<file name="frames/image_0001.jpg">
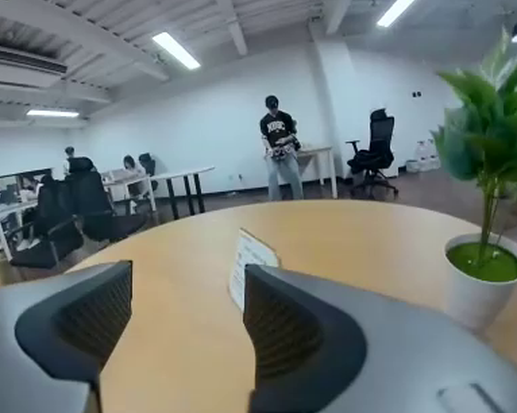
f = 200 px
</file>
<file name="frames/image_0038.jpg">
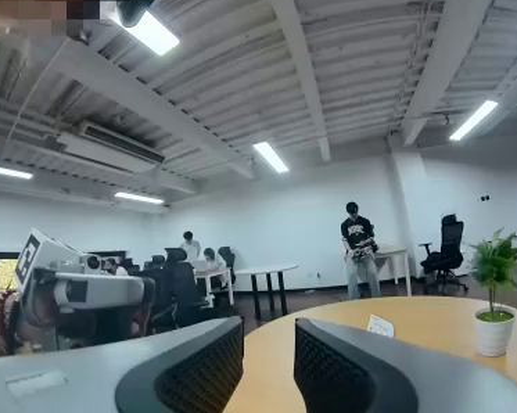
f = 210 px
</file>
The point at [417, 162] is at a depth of 3.46 meters.
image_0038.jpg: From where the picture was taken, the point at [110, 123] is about 2.64 meters away.
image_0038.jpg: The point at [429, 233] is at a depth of 3.17 meters.
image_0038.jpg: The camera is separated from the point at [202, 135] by 3.05 meters.
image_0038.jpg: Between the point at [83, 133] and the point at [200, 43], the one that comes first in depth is the point at [200, 43].
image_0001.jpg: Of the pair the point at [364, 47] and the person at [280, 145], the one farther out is the point at [364, 47].
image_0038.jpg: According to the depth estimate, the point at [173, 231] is 5.91 meters from the camera.
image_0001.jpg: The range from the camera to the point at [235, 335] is 0.30 meters.
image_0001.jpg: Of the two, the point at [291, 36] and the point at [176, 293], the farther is the point at [291, 36].
